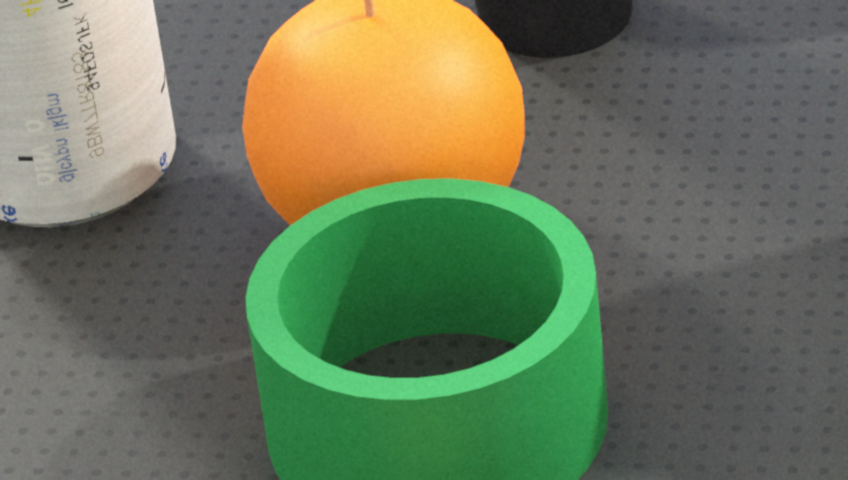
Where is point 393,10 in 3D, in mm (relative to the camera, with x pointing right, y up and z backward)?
(-9, 64, -1076)

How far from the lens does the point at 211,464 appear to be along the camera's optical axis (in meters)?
1.04

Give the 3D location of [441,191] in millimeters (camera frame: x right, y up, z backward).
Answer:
(5, 13, -1050)

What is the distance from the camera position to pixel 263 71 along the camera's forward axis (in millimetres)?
1081

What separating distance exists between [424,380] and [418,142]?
0.10 metres

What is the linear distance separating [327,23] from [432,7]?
0.098 ft

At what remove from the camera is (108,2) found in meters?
1.09

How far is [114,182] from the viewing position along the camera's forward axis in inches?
44.25

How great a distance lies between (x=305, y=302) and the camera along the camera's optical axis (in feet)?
3.43

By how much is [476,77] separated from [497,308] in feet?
0.21

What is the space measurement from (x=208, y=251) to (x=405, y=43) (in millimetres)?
97

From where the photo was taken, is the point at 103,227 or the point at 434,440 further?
the point at 103,227

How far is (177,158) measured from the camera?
115.5cm

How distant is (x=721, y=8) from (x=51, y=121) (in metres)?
0.22

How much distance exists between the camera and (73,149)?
3.645 ft

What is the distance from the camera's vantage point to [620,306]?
3.543 feet

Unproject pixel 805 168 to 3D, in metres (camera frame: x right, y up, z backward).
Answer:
(0.111, 0.021, -1.122)

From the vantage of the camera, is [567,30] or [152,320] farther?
[567,30]

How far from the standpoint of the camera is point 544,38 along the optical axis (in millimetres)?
1172

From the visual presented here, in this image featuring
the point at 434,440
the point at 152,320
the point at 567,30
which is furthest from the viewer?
the point at 567,30

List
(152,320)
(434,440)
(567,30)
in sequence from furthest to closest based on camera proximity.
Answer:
(567,30) → (152,320) → (434,440)

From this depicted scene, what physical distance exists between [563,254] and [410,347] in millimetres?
71
